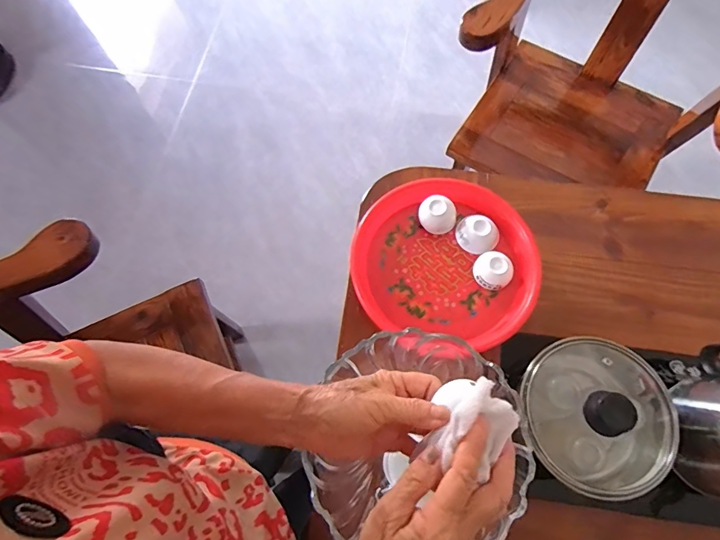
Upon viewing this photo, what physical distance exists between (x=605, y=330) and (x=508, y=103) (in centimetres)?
76.8

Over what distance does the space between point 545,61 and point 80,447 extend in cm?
135.2

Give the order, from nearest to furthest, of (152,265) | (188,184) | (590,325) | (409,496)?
(409,496), (590,325), (152,265), (188,184)

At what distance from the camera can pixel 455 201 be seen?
621 mm

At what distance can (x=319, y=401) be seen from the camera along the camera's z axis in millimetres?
325

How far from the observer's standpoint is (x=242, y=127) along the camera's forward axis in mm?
1631

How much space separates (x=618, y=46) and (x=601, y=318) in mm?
860

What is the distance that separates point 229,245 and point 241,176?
11.33 inches

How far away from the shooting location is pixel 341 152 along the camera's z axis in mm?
1511

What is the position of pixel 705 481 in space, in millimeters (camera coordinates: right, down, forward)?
(395, 242, 480)

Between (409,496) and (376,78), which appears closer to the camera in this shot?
(409,496)

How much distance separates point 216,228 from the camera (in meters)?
1.399

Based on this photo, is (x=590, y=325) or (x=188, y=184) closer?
(x=590, y=325)

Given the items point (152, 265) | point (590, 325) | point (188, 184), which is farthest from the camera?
point (188, 184)

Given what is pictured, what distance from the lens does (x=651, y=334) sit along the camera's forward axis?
0.563 m

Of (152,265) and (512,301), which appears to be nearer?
(512,301)

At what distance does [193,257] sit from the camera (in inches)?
54.15

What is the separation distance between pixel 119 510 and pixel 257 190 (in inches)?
50.90

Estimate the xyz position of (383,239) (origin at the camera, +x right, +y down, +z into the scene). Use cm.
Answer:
(3.5, -4.5, 62.1)

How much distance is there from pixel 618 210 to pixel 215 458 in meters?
0.646

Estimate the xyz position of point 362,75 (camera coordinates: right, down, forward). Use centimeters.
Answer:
(1.1, -75.7, 163.3)

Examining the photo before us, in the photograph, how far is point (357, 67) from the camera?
1665 mm

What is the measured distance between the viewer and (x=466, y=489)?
0.279 metres
